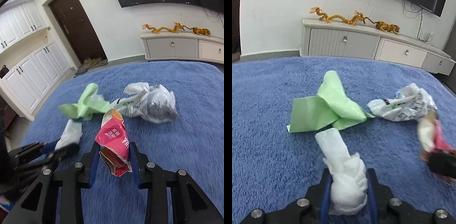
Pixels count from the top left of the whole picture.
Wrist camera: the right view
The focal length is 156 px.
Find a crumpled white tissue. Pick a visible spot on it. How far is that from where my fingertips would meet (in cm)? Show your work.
Where the fingertips would meet: at (349, 172), depth ≈ 13.1 cm
Crumpled white tissue: at (347, 179), depth ≈ 9.9 cm
Forward = object depth − fingertip depth = 9.9 − 13.1 = -3.2 cm
Right of the fingertips ≈ -0.2 cm
Down from the fingertips ≈ -0.3 cm
Straight-line distance = √(forward² + right² + down²) = √((-3.2)² + (-0.2)² + (-0.3)²) = 3.2 cm
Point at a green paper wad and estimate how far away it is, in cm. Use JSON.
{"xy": [324, 111], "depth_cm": 14.4}
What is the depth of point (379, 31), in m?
1.145
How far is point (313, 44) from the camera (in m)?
1.023
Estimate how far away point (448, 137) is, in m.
0.206
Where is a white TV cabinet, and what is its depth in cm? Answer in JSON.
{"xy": [377, 45], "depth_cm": 118.1}
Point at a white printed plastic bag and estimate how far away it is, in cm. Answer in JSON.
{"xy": [402, 109], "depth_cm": 18.2}
